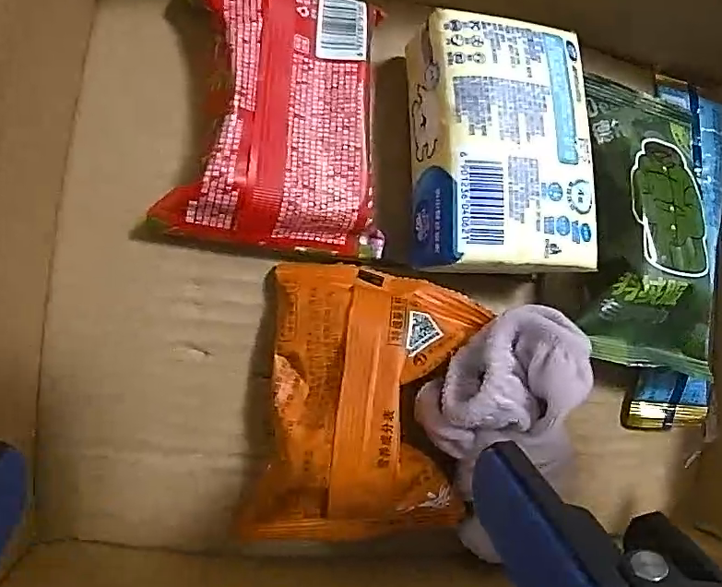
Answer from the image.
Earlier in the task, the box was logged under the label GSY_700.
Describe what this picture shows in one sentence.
A cardboard box holds several colourful packets, a pale yellow pack and a crumpled light-coloured fabric item, with dark blue gripper jaws at the lower edge.
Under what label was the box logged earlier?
The box was logged under the label GSY_700.
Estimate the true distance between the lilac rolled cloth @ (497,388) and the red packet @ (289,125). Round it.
Roughly 11 centimetres.
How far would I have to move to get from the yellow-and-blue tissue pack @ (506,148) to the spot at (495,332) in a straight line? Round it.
Roughly 6 centimetres.
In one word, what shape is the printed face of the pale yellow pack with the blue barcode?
Rectangular
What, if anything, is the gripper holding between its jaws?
The gripper isn't holding anything between its jaws.
